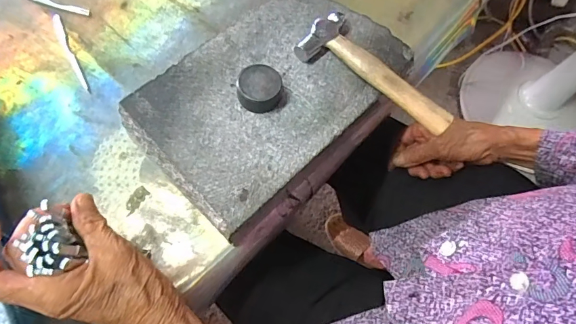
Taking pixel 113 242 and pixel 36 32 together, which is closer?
pixel 113 242

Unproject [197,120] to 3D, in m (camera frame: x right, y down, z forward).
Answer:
(-0.078, -0.036, 0.346)

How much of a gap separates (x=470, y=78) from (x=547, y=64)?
26.7 centimetres

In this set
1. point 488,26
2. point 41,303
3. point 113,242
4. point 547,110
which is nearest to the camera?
point 41,303

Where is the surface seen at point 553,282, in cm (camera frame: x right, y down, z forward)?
(14.9, 6.8, 22.5)

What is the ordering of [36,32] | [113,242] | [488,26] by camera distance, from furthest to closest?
[488,26] → [36,32] → [113,242]

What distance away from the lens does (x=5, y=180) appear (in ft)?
1.220

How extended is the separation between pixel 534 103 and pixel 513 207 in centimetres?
86.2

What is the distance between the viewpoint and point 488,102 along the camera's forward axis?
110.2 cm

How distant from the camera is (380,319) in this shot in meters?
0.349

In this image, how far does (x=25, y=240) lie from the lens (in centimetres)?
24.7

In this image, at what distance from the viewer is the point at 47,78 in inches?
16.53

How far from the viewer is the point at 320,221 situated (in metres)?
0.947

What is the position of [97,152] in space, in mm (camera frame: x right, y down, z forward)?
(-187, -9, 393)

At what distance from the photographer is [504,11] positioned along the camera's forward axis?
120.0 cm

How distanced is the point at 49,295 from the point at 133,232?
0.121 metres

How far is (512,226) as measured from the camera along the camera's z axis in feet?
0.971

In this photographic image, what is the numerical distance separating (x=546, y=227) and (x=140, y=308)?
0.916ft

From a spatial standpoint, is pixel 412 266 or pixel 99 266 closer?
pixel 99 266

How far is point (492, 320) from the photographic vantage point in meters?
0.244

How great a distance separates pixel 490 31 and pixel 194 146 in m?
1.269

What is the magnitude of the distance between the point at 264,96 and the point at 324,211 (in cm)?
65.8
